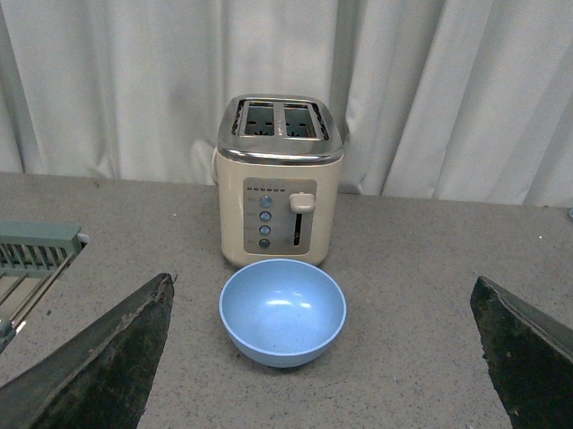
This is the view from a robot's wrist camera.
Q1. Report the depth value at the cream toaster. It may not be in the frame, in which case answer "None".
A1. 40.8 cm

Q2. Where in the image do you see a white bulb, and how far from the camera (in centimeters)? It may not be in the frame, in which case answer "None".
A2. None

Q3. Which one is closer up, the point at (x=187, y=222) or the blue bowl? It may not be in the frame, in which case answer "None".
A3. the blue bowl

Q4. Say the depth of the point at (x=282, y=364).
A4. 34.2 cm

